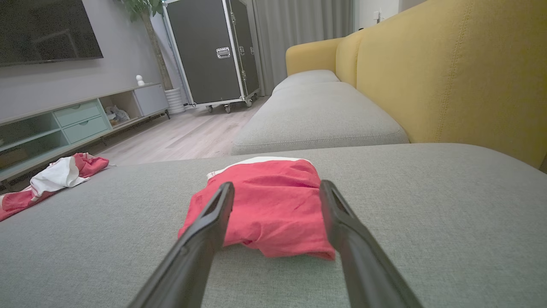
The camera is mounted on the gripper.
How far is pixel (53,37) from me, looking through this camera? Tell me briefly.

About 1.83 meters.

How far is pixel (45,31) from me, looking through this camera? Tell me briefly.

About 1.77 meters.

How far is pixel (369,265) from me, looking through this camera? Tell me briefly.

About 0.06 meters.

